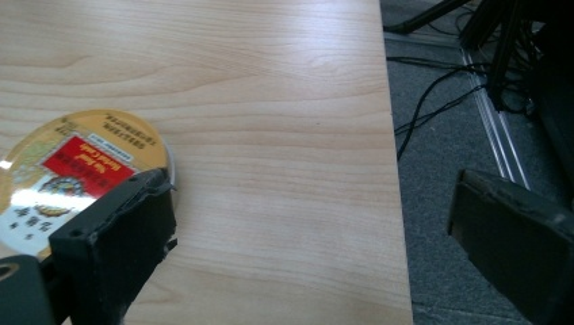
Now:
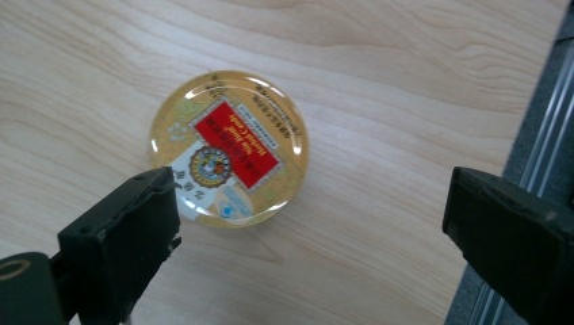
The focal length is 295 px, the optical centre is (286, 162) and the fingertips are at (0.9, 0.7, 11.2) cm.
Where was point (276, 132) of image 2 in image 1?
[130, 146]
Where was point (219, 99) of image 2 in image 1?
[70, 135]
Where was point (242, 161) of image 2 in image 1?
[95, 181]
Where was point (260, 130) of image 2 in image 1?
[113, 149]
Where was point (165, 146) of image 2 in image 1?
[8, 189]
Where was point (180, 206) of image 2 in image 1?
[19, 244]
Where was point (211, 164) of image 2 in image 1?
[61, 192]
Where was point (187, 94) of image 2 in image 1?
[35, 138]
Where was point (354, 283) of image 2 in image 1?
[277, 299]
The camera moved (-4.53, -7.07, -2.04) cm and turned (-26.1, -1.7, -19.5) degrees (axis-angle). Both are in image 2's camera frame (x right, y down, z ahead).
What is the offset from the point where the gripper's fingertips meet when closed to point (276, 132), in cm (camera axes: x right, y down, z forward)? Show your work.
In image 1: (130, 146)
Lens distortion: small
Without the rotation = (130, 146) rotated by (26.1, 1.7, 19.5) degrees = (155, -62)
Disparity in y = -62 - 132 = -194 px
Pixels from centre = -62 - 162 = -224 px
Depth = (focal length · move down - pixels from centre · move ahead) / disparity = (295 · (-7.07) - (-224) · (-2.04)) / (-194) = (-2085.65 - 456.96) / (-194) = -2542.61 / (-194) = 13.1 cm
Right of the camera = (x - centre x) · depth / focal length = (276 - 286) · 13.1 / 295 = -0.4 cm
Down from the camera = (y - centre y) · depth / focal length = (132 - 162) · 13.1 / 295 = -1.3 cm
Offset = (right, down, depth) - fingertips = (-0.4, -1.3, 13.1) - (0.9, 0.7, 11.2) = (-1.3, -2.0, 1.9) cm
Between the fingers? no
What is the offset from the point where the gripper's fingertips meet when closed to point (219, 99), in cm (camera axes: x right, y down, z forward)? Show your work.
In image 1: (70, 135)
Lens distortion: small
Without the rotation = (70, 135) rotated by (26.1, 1.7, 19.5) degrees = (86, -104)
Disparity in y = -104 - 99 = -203 px
Pixels from centre = -104 - 162 = -266 px
Depth = (focal length · move down - pixels from centre · move ahead) / disparity = (295 · (-7.07) - (-266) · (-2.04)) / (-203) = (-2085.65 - 542.64) / (-203) = -2628.29 / (-203) = 12.9 cm
Right of the camera = (x - centre x) · depth / focal length = (219 - 286) · 12.9 / 295 = -2.9 cm
Down from the camera = (y - centre y) · depth / focal length = (99 - 162) · 12.9 / 295 = -2.8 cm
Offset = (right, down, depth) - fingertips = (-2.9, -2.8, 12.9) - (0.9, 0.7, 11.2) = (-3.8, -3.5, 1.7) cm
Between the fingers? no
